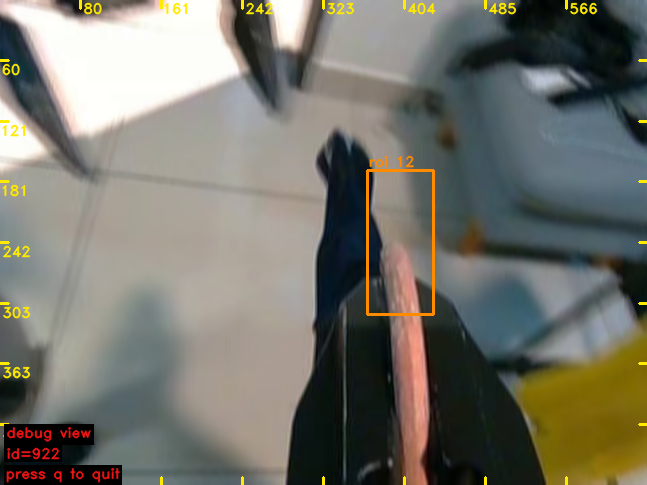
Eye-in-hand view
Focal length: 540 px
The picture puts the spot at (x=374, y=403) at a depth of 0.068 meters.
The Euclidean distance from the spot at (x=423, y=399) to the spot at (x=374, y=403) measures 0.006 meters.
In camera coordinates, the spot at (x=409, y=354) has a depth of 0.071 meters.
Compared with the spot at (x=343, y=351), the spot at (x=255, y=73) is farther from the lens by 0.163 meters.
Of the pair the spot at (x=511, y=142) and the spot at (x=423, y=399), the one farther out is the spot at (x=511, y=142).
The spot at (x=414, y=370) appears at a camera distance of 0.069 meters.
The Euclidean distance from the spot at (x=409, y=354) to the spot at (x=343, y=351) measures 0.010 meters.
